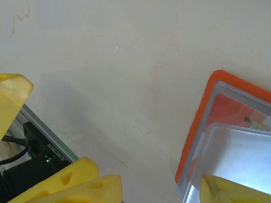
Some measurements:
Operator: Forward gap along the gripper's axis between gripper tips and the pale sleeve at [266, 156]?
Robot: I'd say 2.1 centimetres.
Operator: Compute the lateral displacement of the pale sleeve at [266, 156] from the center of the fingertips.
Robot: About 5.7 centimetres to the right, I think.
